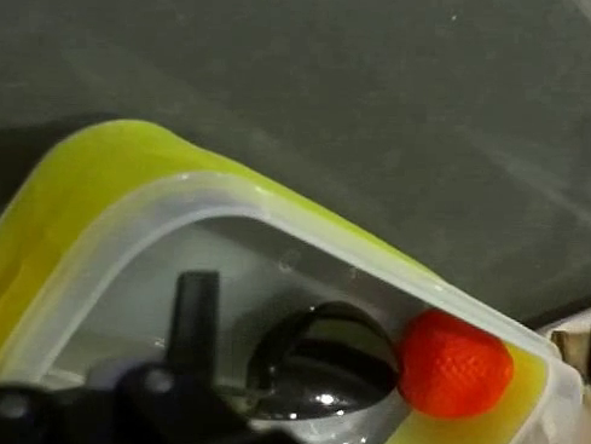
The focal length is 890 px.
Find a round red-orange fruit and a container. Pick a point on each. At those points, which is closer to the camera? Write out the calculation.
Round red-orange fruit: at (458, 364), depth: about 33.2 cm
Container: at (135, 207), depth: about 20.3 cm
Compare the depths: 20.3 < 33.2
Closer to the camera: container
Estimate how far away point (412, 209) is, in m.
0.35
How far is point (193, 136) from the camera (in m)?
0.28
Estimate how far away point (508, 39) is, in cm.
32.7
